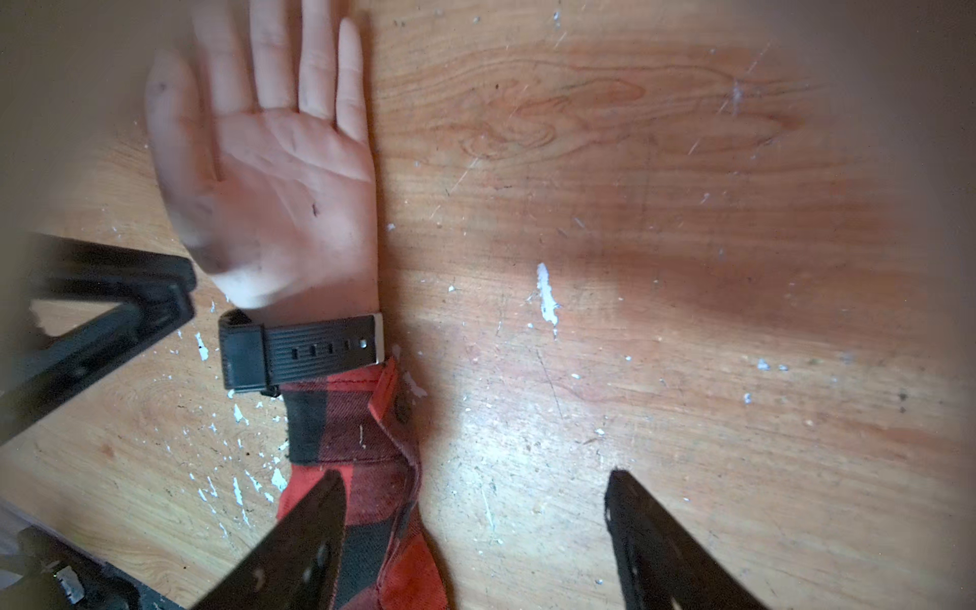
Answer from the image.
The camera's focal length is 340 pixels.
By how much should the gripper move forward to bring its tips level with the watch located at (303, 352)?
roughly 6.8 cm
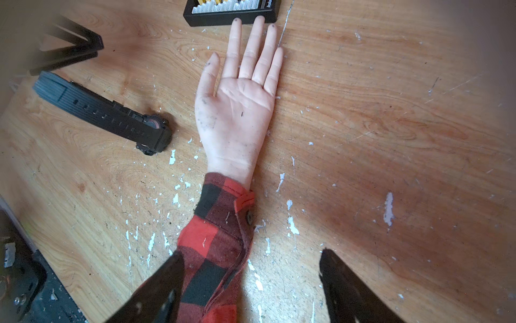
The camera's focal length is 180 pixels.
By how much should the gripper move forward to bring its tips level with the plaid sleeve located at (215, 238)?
roughly 4.9 cm
